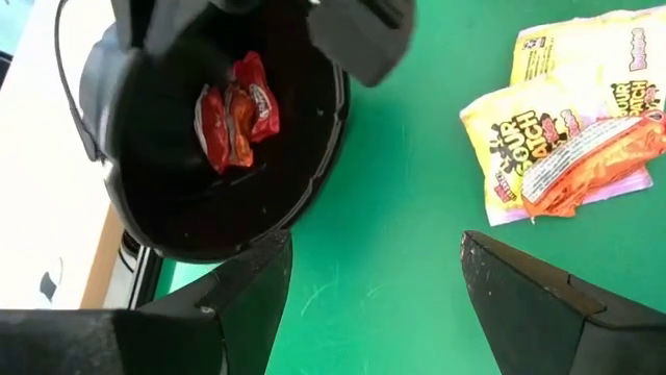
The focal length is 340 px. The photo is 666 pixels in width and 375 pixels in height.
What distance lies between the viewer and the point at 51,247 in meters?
0.467

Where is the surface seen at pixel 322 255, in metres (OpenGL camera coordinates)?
(-0.011, -0.051, -0.263)

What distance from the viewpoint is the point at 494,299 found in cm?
8.5

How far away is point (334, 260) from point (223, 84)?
15.8 centimetres

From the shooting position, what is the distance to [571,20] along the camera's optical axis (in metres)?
0.211

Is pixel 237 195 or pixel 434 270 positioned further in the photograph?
pixel 237 195

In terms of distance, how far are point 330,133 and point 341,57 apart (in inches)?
5.26

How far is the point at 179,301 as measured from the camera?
0.063 m

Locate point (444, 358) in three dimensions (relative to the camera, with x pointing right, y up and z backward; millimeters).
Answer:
(65, -101, -201)

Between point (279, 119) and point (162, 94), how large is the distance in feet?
0.281

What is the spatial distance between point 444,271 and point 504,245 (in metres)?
0.129

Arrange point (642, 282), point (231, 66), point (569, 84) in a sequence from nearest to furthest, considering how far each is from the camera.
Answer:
1. point (642, 282)
2. point (569, 84)
3. point (231, 66)

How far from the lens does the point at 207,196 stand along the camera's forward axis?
264 mm

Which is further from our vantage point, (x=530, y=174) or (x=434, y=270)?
(x=434, y=270)

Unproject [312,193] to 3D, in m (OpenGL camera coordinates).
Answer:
(-0.018, -0.002, -0.253)

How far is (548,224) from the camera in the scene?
0.192 m

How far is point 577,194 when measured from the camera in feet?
0.569

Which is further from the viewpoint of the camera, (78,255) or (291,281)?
(78,255)

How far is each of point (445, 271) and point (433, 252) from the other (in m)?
0.014

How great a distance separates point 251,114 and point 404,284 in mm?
170

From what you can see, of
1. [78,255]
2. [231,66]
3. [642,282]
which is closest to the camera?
[642,282]

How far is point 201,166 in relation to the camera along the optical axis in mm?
263

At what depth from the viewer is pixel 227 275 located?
0.245ft
